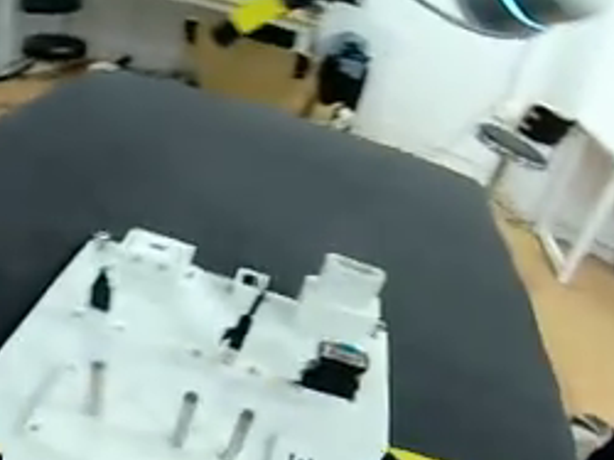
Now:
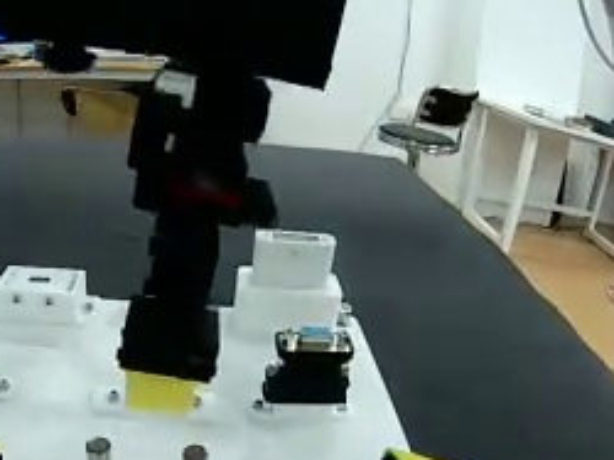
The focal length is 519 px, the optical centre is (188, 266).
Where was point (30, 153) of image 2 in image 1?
[153, 99]
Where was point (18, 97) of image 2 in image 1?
[140, 8]
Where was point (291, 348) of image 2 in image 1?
[326, 354]
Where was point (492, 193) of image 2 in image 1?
[569, 217]
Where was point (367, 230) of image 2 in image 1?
[424, 253]
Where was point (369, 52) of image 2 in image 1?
[488, 49]
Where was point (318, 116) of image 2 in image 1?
[424, 97]
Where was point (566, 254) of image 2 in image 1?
out of view
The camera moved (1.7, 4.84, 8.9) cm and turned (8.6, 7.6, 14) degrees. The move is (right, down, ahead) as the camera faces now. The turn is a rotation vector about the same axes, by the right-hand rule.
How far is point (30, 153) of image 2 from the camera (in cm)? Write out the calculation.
In image 1: (153, 99)
Lens distortion: too large to triangulate
Estimated depth ~ 68.6 cm
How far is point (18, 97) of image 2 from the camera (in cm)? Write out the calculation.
In image 1: (140, 8)
Lens distortion: too large to triangulate
Estimated depth ~ 276.4 cm
